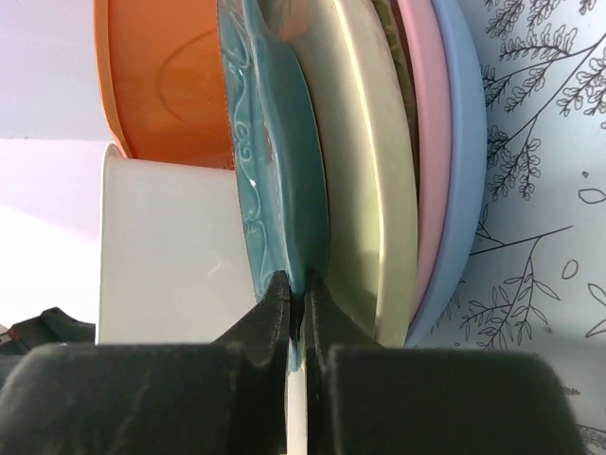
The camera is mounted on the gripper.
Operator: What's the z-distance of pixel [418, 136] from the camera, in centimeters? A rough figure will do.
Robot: It's roughly 10 cm from the lens.
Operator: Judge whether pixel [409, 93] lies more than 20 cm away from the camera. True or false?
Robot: false
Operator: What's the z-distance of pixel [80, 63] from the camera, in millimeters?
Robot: Roughly 639 mm.
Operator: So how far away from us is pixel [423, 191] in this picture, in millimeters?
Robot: That's 101 mm.
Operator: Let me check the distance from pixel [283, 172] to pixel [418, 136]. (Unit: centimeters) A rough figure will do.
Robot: Close to 4 cm.
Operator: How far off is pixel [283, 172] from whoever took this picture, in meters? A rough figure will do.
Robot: Estimated at 0.11 m.
